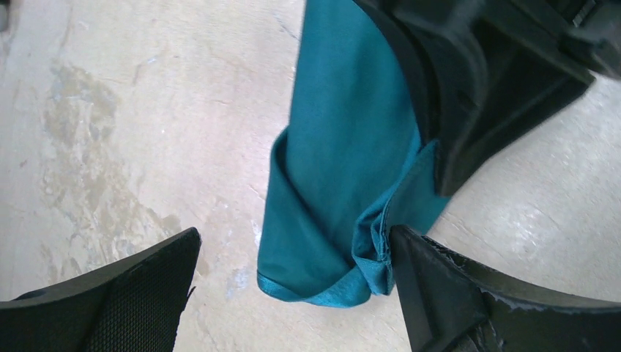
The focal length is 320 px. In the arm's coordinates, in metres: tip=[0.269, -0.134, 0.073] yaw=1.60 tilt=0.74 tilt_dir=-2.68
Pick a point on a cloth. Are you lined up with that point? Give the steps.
Cloth: at (352, 159)
Where the gripper would land if lowered straight down: (332, 206)
Gap right in the picture: about 0.012 m
Gap up in the picture: about 0.030 m
Picture right, in the arm's axes = (cos(yaw), sin(yaw)) = (cos(1.60), sin(1.60)) = (-0.029, 1.000)
Picture up, in the arm's axes = (-sin(yaw), cos(yaw)) = (-1.000, -0.029)
Move = gap right * picture right + gap up * picture up = 0.012 * (-0.029, 1.000) + 0.030 * (-1.000, -0.029) = (-0.030, 0.011) m
Goal = tip + move = (0.269, -0.134) + (-0.030, 0.011) = (0.239, -0.123) m
Distance to move = sqrt((-0.030)^2 + 0.011^2) = 0.032 m
Lined up (within 0.02 m)? 0.032 >= 0.02, so no
